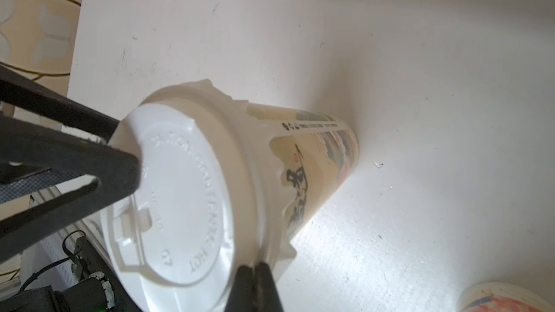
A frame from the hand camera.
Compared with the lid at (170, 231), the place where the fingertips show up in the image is lower.
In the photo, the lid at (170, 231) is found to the left of the gripper.
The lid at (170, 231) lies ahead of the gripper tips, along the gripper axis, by 2.5 centimeters.
